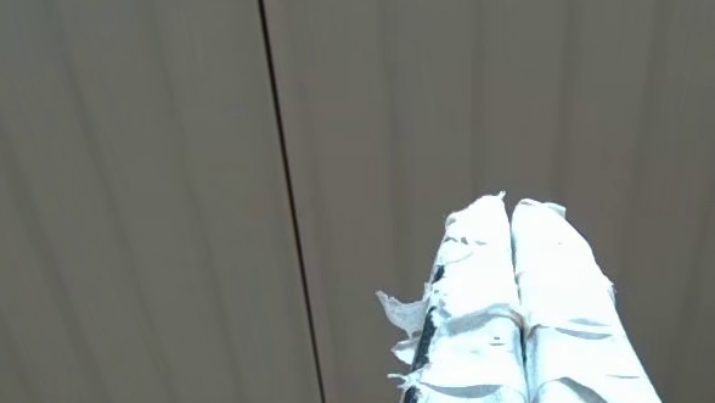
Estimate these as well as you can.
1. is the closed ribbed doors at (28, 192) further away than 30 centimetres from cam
Yes.
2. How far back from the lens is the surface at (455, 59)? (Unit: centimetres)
Looks like 39.9 centimetres.
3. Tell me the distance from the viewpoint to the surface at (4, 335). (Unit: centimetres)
It's about 50.6 centimetres away.
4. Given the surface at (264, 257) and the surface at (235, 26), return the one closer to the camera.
It's the surface at (235, 26).
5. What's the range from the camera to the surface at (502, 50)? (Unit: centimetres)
It's 39.7 centimetres away.
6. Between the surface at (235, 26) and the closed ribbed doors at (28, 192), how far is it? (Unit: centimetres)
Straight line: 15.2 centimetres.
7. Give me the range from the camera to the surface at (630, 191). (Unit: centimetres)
43.9 centimetres.
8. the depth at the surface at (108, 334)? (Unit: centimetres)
50.3 centimetres from the camera.
